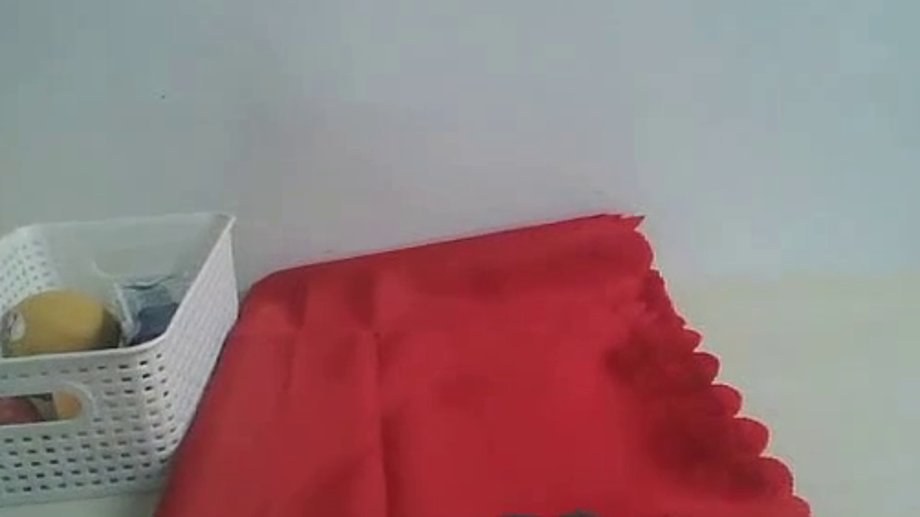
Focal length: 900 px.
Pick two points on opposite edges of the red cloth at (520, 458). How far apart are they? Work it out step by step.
Physical size ≈ 30.5 cm
Opposite edges: (158, 504), (766, 427)
Size in the image = √((766 − 158)² + (504 − 427)²) = 613 px
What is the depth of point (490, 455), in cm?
48.8
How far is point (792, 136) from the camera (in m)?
0.670
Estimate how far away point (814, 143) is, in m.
0.674
